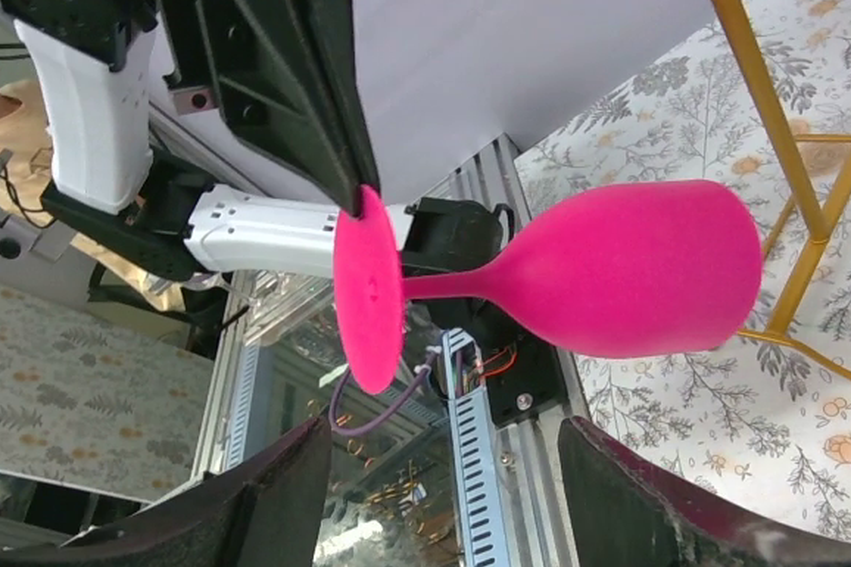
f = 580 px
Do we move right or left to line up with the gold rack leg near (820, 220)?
right
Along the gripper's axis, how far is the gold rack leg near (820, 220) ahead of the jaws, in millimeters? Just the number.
196
